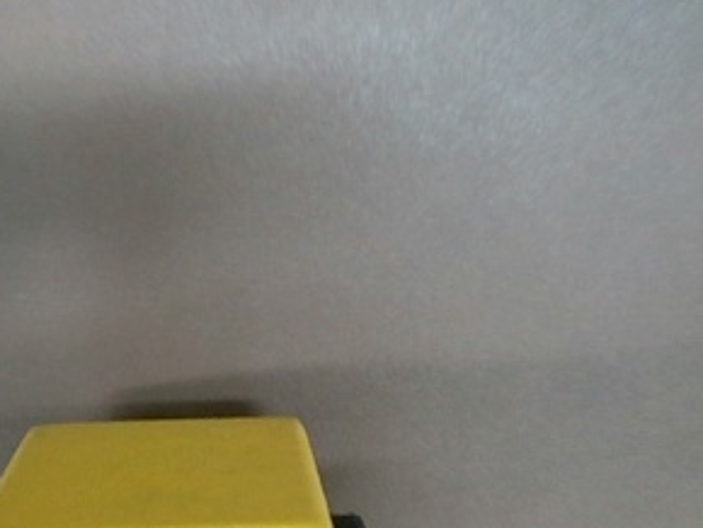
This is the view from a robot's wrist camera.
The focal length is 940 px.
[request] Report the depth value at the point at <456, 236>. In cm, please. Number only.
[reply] 18.4
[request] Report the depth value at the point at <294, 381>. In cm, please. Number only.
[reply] 18.5
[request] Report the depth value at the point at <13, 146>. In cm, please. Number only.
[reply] 17.1
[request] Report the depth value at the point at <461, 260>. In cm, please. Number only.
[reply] 18.5
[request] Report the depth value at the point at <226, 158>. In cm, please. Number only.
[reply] 17.7
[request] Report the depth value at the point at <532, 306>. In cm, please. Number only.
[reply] 18.8
